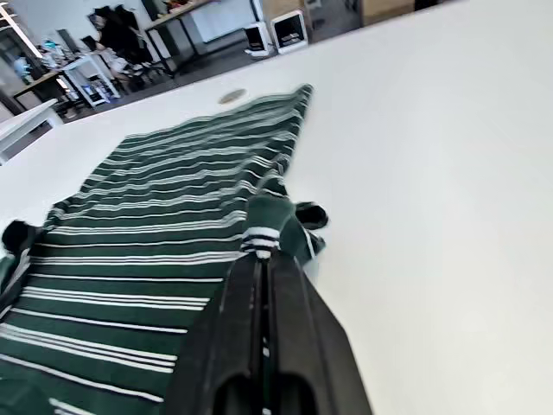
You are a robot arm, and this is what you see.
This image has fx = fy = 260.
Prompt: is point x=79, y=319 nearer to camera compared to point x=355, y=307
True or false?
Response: false

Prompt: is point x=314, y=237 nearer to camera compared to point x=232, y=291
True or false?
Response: false

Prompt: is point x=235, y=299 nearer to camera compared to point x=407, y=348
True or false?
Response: true

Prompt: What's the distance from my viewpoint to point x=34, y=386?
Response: 17.4 centimeters.

